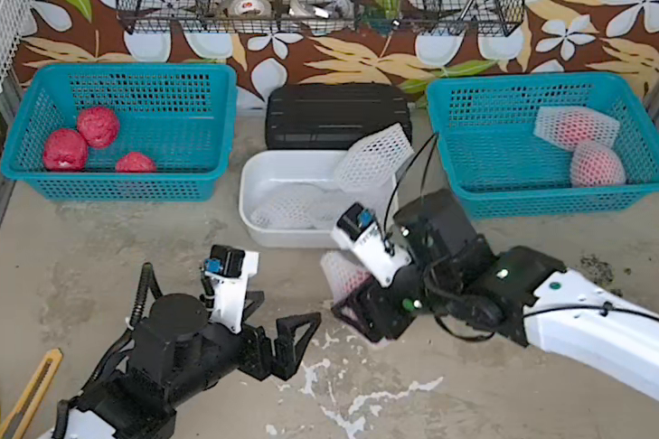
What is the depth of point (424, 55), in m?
1.168
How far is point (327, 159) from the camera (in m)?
1.090
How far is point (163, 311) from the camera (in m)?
0.643
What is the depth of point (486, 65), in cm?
118.7
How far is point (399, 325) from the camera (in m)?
0.739
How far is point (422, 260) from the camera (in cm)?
66.7
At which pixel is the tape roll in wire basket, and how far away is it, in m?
(248, 4), 0.979 m
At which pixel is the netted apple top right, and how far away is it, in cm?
(572, 127), 113.3 cm
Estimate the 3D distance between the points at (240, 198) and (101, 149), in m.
0.307
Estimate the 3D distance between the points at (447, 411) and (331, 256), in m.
0.268
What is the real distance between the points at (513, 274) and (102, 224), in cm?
69.9
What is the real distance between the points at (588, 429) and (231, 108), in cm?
71.2
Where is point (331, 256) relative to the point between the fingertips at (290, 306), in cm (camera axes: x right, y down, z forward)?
5.1, -5.9, 2.1
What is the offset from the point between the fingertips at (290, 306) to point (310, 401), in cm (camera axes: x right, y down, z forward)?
2.6, 14.4, 8.2
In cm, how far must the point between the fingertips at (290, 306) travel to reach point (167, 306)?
20.7
